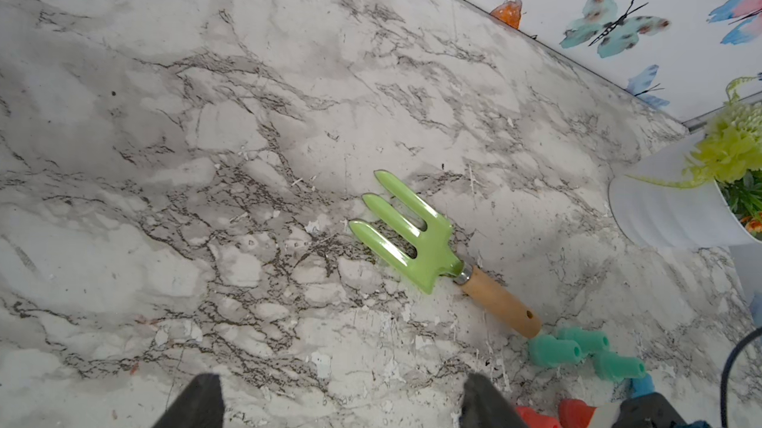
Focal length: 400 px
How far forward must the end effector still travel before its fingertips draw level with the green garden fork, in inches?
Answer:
8.1 in.
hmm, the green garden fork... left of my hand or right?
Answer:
Right.
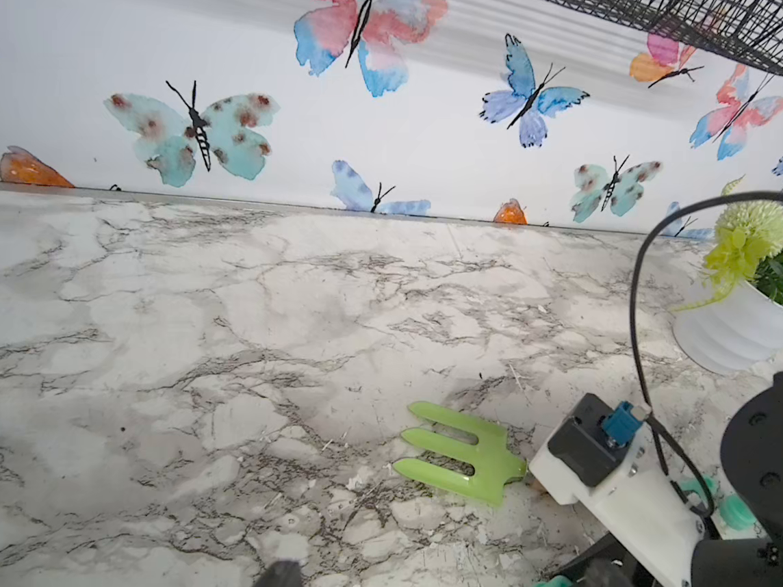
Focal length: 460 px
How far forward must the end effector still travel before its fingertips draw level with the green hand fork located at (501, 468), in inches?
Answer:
8.7 in.
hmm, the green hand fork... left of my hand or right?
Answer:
Right.
